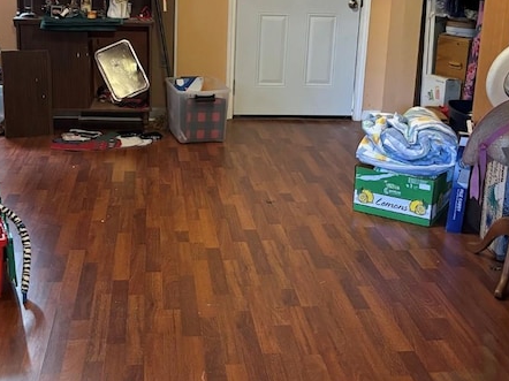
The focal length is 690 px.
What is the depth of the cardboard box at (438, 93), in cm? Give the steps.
Edge pixels: (420, 91), (460, 91)
Actual size ~ 28.6 cm
Size in the image = 460 - 420 = 40 px
Depth = focal length * actual size / size in the image = 690 * 28.6 / 40 = 493.4 cm
